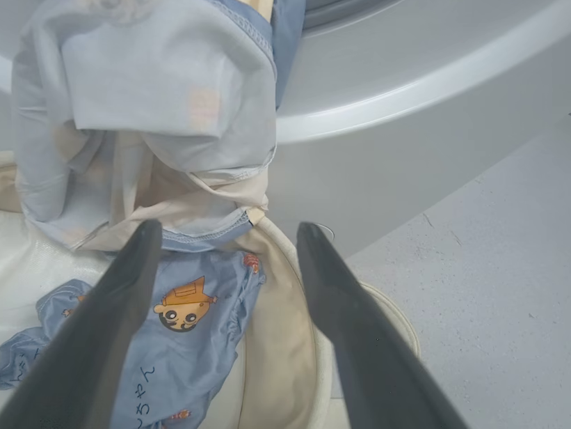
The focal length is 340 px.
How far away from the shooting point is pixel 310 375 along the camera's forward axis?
0.845 feet

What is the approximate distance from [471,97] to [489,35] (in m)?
0.04

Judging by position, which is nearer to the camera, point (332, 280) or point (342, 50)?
point (332, 280)

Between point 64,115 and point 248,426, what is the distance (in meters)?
0.28

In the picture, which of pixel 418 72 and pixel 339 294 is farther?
pixel 418 72

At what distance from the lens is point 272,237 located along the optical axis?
29.8 cm

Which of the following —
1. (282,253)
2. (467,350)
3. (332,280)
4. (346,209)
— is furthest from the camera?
(467,350)

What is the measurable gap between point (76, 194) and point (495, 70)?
0.33 meters

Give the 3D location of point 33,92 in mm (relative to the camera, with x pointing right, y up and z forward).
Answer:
(-146, 70, 176)

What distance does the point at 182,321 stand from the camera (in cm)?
28.7

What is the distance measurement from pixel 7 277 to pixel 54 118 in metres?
0.19

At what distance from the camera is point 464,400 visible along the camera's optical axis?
1.823 feet

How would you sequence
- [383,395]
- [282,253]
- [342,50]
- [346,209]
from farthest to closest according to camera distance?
[346,209]
[282,253]
[342,50]
[383,395]

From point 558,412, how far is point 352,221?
0.53 meters

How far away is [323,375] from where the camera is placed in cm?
25.0

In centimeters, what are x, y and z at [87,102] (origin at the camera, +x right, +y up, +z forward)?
(-9.9, 5.6, 15.7)

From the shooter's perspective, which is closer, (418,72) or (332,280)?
(332,280)

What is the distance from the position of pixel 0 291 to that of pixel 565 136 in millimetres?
1498

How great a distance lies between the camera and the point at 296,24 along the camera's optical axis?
0.21 meters

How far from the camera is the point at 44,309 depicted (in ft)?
0.88

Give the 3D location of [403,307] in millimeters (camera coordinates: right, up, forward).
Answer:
(186, -149, 591)

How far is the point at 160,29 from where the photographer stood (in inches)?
5.77

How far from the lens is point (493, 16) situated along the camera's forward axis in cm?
21.6
